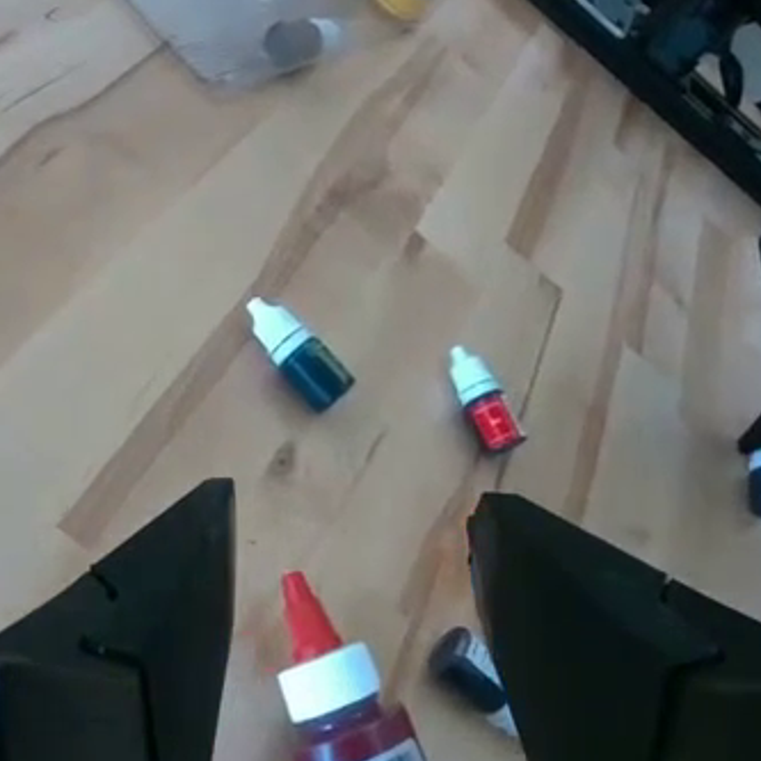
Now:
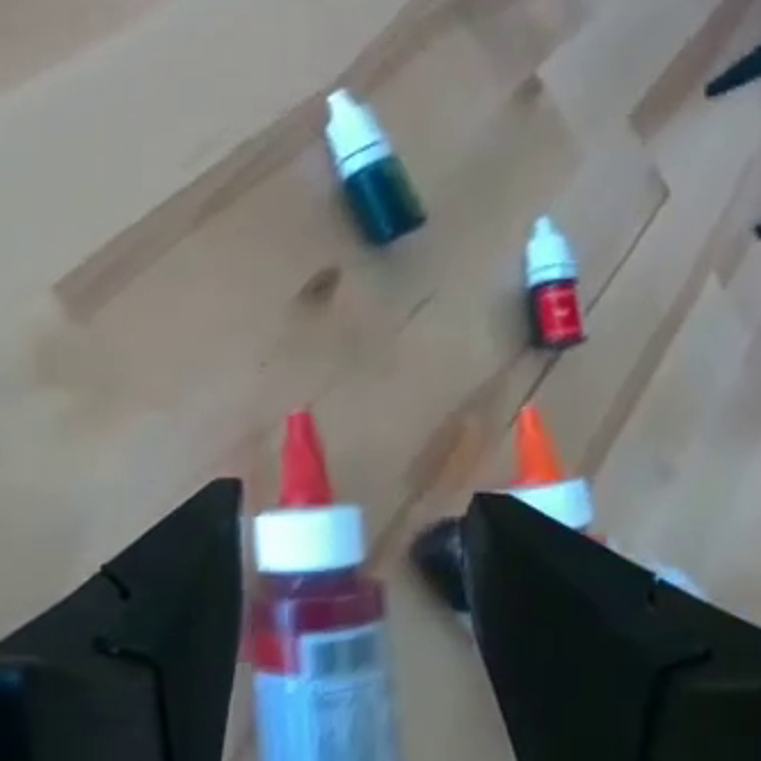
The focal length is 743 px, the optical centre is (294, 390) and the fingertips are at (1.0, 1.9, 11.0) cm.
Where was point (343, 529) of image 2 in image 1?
[357, 665]
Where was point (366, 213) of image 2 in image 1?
[305, 389]
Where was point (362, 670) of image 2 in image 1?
out of view
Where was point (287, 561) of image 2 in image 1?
[314, 708]
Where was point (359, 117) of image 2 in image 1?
[277, 313]
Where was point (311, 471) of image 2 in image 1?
[316, 623]
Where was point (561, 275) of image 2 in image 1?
[485, 390]
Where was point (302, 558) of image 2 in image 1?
[327, 702]
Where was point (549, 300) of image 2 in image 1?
[482, 414]
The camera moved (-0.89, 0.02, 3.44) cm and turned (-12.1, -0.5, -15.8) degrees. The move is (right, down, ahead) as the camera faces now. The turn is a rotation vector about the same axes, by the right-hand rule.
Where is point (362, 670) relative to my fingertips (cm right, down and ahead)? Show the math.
In image 1: out of view, so can't triangulate
Estimated depth ≈ 16.5 cm
Right of the camera = (x - centre x) × depth / focal length = (362 - 294) × 16.5 / 743 = 1.5 cm
Down from the camera = (y - centre y) × depth / focal length = (670 - 390) × 16.5 / 743 = 6.2 cm
From the fingertips = (right, down, depth) - fingertips = (1.5, 6.2, 16.5) - (1.0, 1.9, 11.0) = (0.5, 4.3, 5.5) cm
Between the fingers? no
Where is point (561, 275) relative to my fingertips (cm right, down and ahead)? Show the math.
In image 1: (485, 390)
Lens distortion: small
Corrected for the turn = (485, 390) rotated by (12.1, 0.5, 15.8) degrees = (509, 287)
Parallax in x = 509 - 561 = -52 px
Pixels from centre = 509 - 294 = 215 px
Depth = (focal length × move right - pixels from centre × move ahead) / parallax = (743 × (-0.89) - 215 × 3.44) / (-52) = (-661.27 - 739.6) / (-52) = -1400.87 / (-52) = 26.9 cm
Right of the camera = (x - centre x) × depth / focal length = (561 - 294) × 26.9 / 743 = 9.7 cm
Down from the camera = (y - centre y) × depth / focal length = (275 - 390) × 26.9 / 743 = -4.2 cm
From the fingertips = (right, down, depth) - fingertips = (9.7, -4.2, 26.9) - (1.0, 1.9, 11.0) = (8.7, -6.1, 15.9) cm
Between the fingers? no
